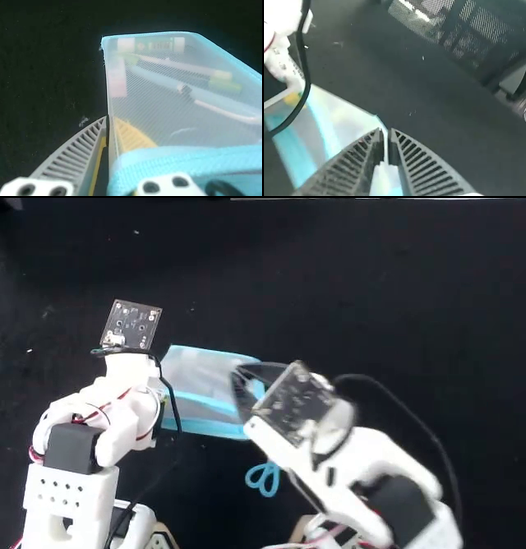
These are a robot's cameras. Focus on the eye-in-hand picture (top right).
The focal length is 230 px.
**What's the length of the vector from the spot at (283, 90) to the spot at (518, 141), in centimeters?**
39.9cm

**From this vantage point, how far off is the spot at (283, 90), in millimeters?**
277mm

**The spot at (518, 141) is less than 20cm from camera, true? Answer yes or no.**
no

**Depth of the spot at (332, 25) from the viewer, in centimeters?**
48.5cm

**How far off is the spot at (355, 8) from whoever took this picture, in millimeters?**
542mm

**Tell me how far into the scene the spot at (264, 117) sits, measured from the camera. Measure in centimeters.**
32.7cm

